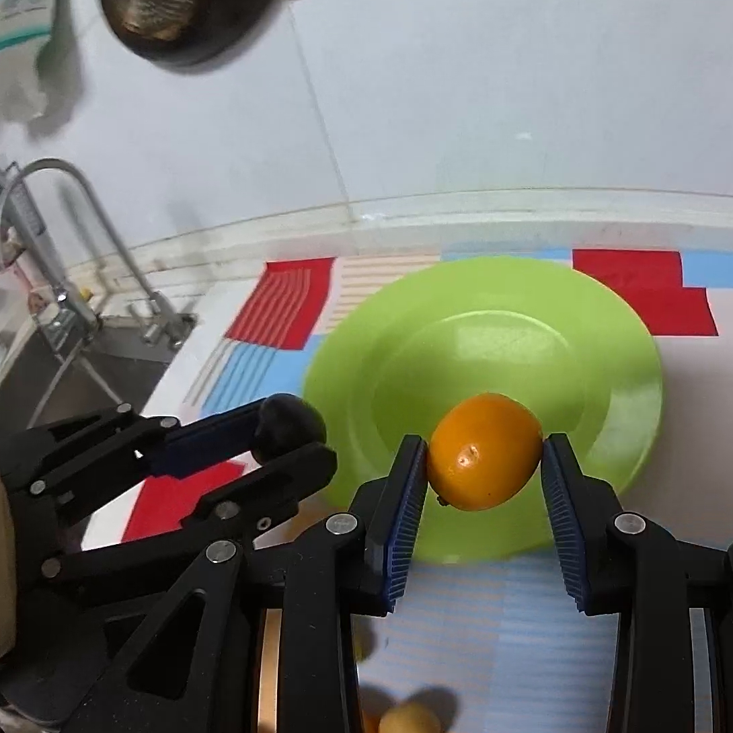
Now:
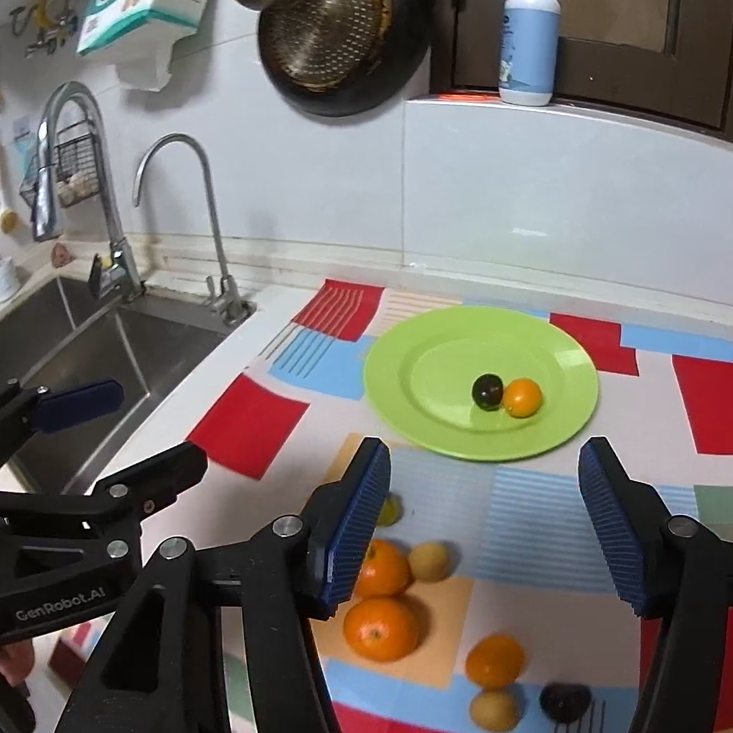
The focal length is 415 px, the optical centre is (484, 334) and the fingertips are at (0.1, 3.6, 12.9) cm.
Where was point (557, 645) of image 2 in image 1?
out of view
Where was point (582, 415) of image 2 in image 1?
[644, 417]
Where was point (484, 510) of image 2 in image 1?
[491, 632]
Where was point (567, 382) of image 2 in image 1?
[611, 363]
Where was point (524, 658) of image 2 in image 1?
out of view
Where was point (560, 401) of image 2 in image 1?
[605, 397]
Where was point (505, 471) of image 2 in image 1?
[520, 562]
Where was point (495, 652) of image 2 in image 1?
out of view
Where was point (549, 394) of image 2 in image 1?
[585, 387]
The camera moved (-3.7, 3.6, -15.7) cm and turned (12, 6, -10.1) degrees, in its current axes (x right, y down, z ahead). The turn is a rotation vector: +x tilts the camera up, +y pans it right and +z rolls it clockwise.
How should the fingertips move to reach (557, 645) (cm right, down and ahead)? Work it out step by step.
Same point in image 1: out of view, so can't triangulate
Estimated depth ≈ 19.4 cm
Right of the camera ≈ 4.4 cm
Down from the camera ≈ 18.7 cm
Offset = (right, down, depth) - fingertips = (4.4, 18.7, 19.4) - (0.1, 3.6, 12.9) = (4.3, 15.1, 6.5) cm
Between the fingers? no
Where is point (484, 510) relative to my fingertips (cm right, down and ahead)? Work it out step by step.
Same point in image 1: (491, 632)
Lens distortion: too large to triangulate
Estimated depth ≈ 27.8 cm
Right of the camera ≈ 0.0 cm
Down from the camera ≈ 12.6 cm
Offset = (right, down, depth) - fingertips = (0.0, 12.6, 27.8) - (0.1, 3.6, 12.9) = (-0.1, 9.0, 14.9) cm
Between the fingers? no
